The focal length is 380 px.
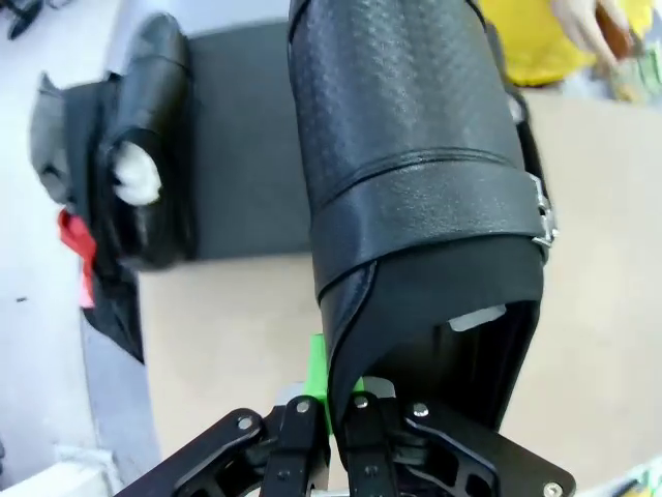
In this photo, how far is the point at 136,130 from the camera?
0.277 metres

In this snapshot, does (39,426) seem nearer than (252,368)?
No

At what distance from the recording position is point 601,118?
1.491 ft

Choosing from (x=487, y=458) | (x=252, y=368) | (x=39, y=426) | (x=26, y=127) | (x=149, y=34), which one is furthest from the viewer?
(x=26, y=127)

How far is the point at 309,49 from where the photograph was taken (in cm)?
10.1

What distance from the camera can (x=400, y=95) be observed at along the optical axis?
90 mm

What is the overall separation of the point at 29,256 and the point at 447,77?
6.559ft

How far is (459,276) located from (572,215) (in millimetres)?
471

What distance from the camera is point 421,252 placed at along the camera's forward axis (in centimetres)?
8.4

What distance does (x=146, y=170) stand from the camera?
1.048 feet

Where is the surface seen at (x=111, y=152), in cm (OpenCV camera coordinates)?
(-19.7, -9.0, 28.4)

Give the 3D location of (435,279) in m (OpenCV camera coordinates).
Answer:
(0.023, 0.006, 0.083)

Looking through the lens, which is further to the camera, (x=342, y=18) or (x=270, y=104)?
(x=270, y=104)

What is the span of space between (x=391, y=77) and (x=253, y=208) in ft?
1.008

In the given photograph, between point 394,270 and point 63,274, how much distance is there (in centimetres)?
179.1

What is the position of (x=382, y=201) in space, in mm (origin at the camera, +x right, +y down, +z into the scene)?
(11, -12, 87)

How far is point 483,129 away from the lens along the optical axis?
9.2 cm

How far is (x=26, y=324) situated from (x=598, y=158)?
2.153 meters

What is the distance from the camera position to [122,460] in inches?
50.83

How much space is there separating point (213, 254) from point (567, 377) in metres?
0.473

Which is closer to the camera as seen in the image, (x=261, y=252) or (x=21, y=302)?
(x=261, y=252)

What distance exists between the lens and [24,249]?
1406 millimetres

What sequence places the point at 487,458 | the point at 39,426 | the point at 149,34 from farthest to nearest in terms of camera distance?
1. the point at 39,426
2. the point at 149,34
3. the point at 487,458
